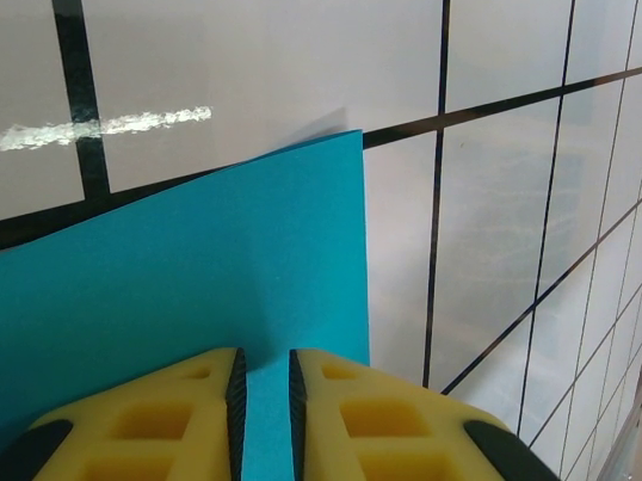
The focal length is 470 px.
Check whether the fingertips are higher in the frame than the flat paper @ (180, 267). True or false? False.
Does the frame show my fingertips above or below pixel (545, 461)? Above.
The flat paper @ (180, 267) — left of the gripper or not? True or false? True.
